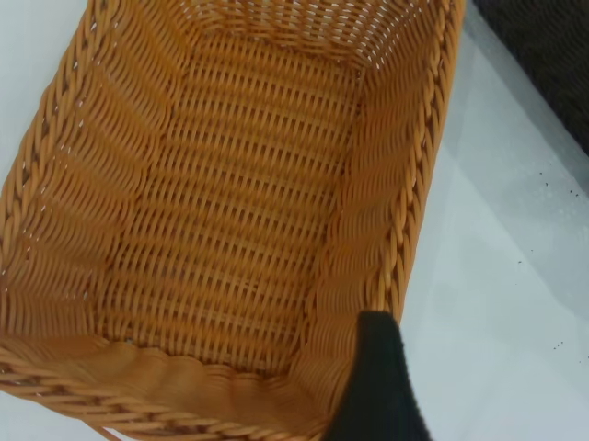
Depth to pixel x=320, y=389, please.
30.0 cm

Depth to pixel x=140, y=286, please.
34.9 cm

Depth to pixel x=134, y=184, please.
35.8 cm

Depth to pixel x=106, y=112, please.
32.4 cm

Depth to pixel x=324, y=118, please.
39.0 cm

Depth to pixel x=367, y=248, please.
30.5 cm

